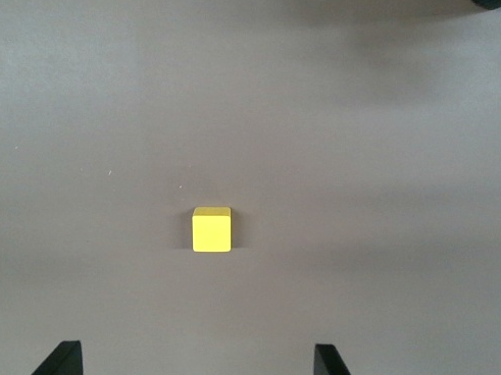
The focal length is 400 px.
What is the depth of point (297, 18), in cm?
49.4
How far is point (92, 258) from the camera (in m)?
0.576
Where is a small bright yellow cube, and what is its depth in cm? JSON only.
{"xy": [210, 221], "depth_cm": 50.9}
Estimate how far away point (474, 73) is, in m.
0.508
